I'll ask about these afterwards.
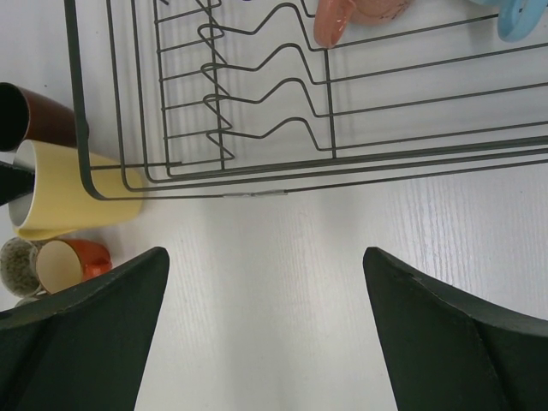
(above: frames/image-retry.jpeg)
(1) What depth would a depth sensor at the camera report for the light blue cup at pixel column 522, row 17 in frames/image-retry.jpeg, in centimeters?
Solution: The z-distance from the camera to the light blue cup at pixel column 522, row 17 in frames/image-retry.jpeg is 22.4 centimetres.
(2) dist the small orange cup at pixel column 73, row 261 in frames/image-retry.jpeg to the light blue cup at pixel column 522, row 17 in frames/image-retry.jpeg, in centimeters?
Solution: The distance of the small orange cup at pixel column 73, row 261 in frames/image-retry.jpeg from the light blue cup at pixel column 522, row 17 in frames/image-retry.jpeg is about 44.0 centimetres.
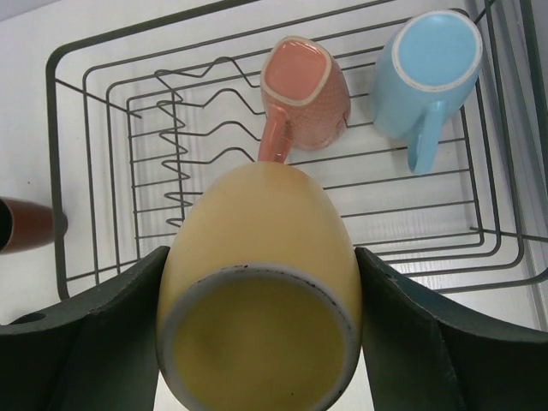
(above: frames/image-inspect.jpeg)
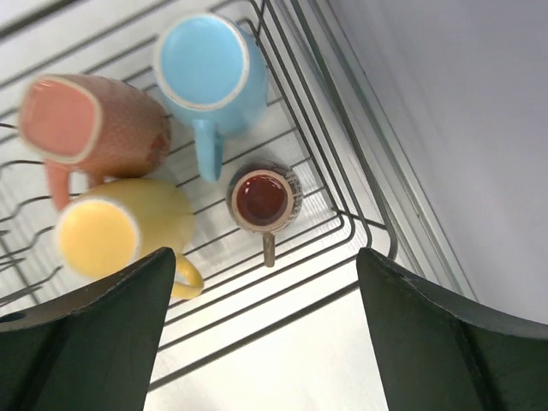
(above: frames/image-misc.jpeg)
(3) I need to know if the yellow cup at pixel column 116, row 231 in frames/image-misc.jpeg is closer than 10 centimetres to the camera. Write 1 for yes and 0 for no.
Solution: 0
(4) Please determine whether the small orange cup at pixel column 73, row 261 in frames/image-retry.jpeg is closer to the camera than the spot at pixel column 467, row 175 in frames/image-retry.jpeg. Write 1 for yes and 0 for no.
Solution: 0
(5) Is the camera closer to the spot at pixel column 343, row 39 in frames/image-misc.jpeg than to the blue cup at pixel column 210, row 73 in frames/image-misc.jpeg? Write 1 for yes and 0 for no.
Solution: 0
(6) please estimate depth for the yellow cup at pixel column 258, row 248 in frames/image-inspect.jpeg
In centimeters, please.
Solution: The photo places the yellow cup at pixel column 258, row 248 in frames/image-inspect.jpeg at a depth of 9.0 centimetres.
